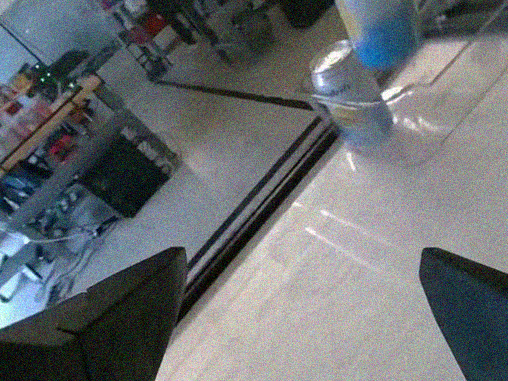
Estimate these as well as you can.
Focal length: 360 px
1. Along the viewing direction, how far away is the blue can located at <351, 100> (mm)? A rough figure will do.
411 millimetres.
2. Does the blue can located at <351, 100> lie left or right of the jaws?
Right.
